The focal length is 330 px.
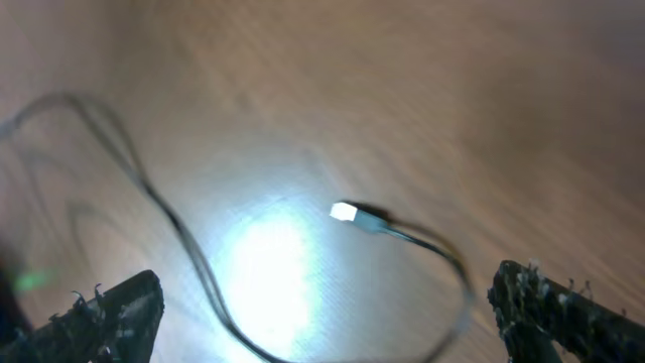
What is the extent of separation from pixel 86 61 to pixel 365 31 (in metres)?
0.29

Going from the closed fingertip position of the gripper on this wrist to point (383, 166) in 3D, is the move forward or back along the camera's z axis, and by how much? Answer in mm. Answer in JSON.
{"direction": "forward", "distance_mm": 163}

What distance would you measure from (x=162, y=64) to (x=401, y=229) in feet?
0.88

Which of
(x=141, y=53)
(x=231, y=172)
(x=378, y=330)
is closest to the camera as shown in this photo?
(x=378, y=330)

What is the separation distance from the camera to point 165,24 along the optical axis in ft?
1.02

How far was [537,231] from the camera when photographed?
0.23 meters

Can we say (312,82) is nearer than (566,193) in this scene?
No

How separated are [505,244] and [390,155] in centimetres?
10.5

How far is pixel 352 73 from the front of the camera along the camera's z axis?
262 mm

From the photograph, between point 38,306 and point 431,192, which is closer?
point 431,192

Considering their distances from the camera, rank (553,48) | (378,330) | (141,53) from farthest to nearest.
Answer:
(141,53)
(378,330)
(553,48)

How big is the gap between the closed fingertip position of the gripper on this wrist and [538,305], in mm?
55

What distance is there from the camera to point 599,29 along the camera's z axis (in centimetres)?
21.5

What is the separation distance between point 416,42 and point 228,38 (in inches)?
6.46

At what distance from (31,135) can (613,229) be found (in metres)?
0.55

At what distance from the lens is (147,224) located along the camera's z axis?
326mm

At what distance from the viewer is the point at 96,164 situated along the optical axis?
343mm

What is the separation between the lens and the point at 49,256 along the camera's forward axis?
1.208 feet

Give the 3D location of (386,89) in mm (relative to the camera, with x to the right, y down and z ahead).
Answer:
(52, -71, 255)

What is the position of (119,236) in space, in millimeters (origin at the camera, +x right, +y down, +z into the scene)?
(-208, 59, 338)

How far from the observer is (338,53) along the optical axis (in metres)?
0.27

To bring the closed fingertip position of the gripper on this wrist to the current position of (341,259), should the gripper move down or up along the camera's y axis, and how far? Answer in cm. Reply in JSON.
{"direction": "down", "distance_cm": 3.1}

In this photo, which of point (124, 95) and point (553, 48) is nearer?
point (553, 48)

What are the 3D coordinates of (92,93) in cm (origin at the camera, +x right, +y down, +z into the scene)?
(-23.9, -9.1, 34.1)

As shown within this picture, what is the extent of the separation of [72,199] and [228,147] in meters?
0.20

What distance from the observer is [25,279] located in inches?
15.01

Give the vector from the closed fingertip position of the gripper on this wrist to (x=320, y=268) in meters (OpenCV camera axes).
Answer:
(0.002, 0.040, 0.181)
